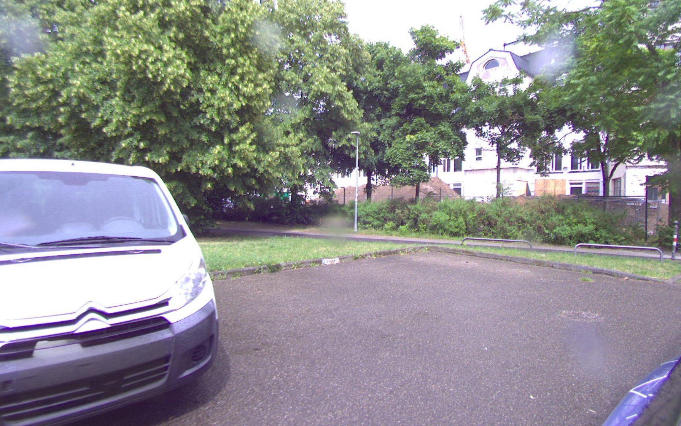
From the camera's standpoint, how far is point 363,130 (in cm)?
1886

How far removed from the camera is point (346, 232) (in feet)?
57.8

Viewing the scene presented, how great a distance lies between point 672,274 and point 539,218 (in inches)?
286

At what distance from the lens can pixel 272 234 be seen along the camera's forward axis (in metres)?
16.0

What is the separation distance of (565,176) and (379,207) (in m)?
35.6

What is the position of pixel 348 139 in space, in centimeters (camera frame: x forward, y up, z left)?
(2081, 390, -46)

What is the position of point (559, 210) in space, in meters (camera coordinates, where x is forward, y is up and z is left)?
(15.07, 0.10, -8.69)

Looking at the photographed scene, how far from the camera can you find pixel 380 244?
12.2 metres

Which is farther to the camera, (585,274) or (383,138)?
(383,138)

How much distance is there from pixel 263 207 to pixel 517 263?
56.4 ft

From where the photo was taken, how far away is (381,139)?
19.5 meters

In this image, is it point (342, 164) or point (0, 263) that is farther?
point (342, 164)

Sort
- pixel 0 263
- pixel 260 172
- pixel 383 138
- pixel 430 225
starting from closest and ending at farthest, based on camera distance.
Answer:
pixel 0 263, pixel 260 172, pixel 430 225, pixel 383 138

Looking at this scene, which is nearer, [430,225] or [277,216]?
[430,225]

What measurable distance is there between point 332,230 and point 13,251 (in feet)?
51.5

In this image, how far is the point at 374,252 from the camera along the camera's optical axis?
1010cm

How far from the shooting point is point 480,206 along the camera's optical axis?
50.9 feet

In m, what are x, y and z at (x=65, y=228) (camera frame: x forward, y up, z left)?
(3.95, -0.16, 2.89)

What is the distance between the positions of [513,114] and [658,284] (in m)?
11.3

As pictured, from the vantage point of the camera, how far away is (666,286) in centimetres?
686

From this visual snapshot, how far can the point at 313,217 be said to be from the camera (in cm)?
2147

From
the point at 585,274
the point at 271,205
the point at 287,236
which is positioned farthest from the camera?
the point at 271,205

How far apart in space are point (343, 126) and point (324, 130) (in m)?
4.32
